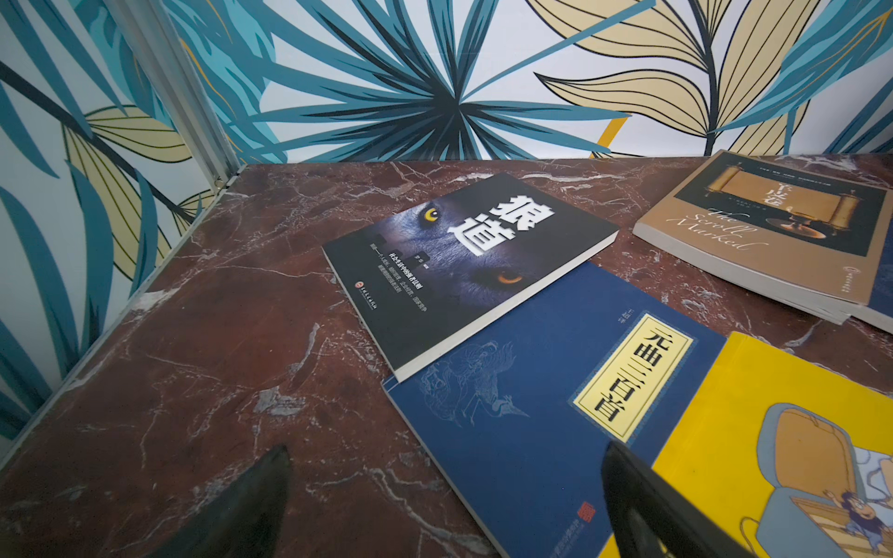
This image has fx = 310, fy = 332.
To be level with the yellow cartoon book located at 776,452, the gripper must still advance 4.2 cm.
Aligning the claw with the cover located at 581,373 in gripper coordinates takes 8.3 cm right and 4.7 cm down.
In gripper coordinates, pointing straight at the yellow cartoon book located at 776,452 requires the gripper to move down.
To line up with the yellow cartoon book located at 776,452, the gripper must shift right.
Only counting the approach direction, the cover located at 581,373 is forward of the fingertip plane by 8.4 cm.
